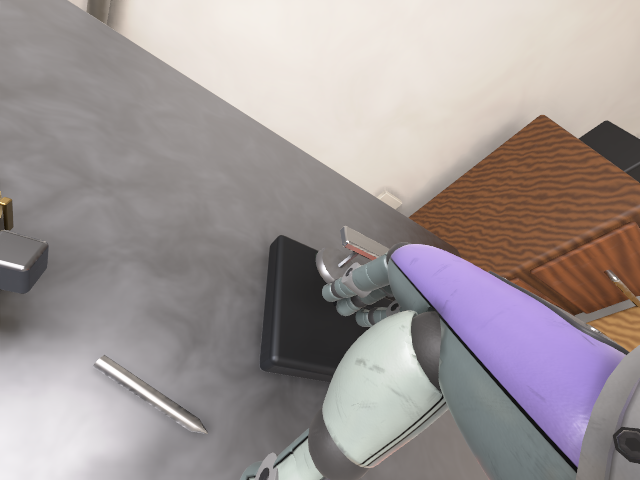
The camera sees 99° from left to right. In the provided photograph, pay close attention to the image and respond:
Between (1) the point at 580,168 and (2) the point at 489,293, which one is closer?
(2) the point at 489,293

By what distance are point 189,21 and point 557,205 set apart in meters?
1.53

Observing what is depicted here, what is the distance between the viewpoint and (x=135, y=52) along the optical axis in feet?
1.58

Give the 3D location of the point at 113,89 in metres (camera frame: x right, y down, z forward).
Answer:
(-0.299, -0.218, 0.399)

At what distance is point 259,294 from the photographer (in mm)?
350

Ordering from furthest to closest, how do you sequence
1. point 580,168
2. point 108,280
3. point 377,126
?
point 377,126, point 580,168, point 108,280

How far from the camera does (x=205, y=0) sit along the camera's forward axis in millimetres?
992

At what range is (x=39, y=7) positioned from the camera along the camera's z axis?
1.320 feet

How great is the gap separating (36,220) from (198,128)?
0.934 ft

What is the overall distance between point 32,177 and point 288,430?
0.35m

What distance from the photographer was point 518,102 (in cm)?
132.4

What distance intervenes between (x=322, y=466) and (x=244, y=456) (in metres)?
0.21

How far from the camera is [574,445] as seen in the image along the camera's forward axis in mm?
42

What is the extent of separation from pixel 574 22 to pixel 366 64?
83.1 cm

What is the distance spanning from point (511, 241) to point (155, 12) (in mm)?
1607

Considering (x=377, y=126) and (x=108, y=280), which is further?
(x=377, y=126)

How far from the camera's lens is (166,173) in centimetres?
37.0

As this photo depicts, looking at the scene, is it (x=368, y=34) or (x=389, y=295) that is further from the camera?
(x=368, y=34)

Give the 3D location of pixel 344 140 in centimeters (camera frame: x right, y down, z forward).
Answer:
(12.6, -51.2, 141.9)

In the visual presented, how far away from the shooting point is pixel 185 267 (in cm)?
30.9

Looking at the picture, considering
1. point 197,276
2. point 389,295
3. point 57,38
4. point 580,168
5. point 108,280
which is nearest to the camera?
point 389,295

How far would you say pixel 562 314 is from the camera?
64 millimetres

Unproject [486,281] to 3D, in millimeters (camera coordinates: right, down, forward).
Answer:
(47, 12, 78)
